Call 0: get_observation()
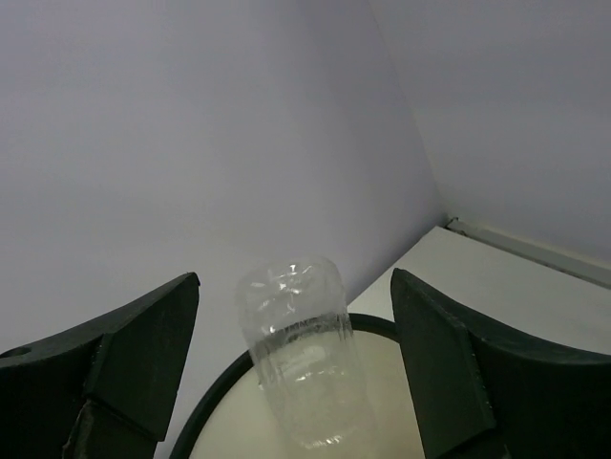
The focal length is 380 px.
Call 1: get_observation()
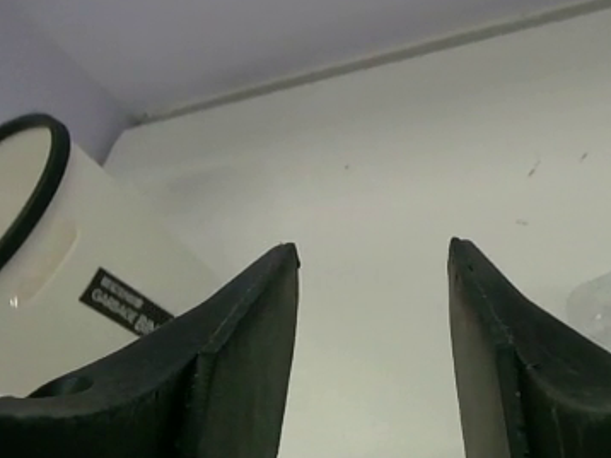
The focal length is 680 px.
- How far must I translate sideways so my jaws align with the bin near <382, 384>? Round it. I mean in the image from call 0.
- Right 0.05 meters
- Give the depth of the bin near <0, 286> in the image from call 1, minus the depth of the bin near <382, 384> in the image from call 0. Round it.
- 0.16 meters
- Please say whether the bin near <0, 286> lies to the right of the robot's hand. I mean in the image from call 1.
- No
